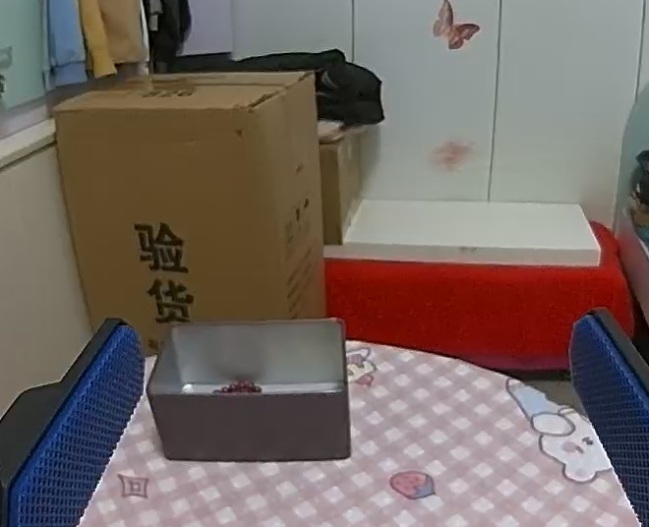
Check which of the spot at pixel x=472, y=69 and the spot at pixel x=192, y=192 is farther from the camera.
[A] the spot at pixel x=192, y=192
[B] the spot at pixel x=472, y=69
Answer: B
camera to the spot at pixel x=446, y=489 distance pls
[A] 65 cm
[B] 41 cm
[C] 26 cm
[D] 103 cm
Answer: B
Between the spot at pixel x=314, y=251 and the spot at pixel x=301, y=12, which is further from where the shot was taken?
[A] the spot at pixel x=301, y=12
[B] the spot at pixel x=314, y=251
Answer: A
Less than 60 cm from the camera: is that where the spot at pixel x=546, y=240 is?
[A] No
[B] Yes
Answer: A
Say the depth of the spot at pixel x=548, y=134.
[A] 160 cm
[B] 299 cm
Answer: A
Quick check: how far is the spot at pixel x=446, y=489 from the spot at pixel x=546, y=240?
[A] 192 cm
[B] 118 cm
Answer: B
